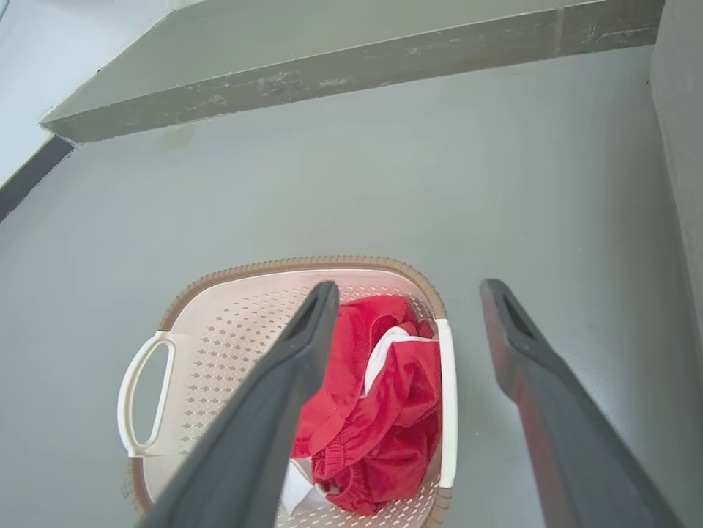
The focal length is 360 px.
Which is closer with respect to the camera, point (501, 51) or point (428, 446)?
point (428, 446)

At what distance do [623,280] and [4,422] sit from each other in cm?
93.5

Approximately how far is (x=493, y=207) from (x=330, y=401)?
0.290 metres

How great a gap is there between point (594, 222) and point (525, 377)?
0.379m

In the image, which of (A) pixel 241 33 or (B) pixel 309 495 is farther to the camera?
(A) pixel 241 33

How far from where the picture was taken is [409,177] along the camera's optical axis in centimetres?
48.4

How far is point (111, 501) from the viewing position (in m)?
0.494

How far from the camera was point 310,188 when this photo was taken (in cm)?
54.8

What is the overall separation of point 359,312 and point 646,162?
0.363m

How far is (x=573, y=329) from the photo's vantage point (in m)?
0.339

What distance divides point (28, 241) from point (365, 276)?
846 mm

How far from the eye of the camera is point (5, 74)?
0.722m

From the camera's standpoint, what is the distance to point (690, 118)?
0.221 metres

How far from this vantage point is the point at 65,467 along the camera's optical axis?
54.8 cm

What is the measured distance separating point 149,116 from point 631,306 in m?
0.852

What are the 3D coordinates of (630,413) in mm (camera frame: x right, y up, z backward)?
(253, -137, -296)

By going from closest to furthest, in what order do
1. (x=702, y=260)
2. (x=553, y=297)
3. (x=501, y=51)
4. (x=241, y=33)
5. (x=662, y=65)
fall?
(x=702, y=260)
(x=662, y=65)
(x=553, y=297)
(x=501, y=51)
(x=241, y=33)

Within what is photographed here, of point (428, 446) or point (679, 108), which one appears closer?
point (679, 108)

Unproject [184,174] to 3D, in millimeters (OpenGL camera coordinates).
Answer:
(-297, 159, -678)

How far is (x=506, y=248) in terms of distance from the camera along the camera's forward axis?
39.7 centimetres

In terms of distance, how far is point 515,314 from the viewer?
0.090 m

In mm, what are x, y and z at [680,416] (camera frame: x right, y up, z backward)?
(289, -135, -278)

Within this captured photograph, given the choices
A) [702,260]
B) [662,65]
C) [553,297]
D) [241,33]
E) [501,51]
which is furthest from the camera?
[241,33]
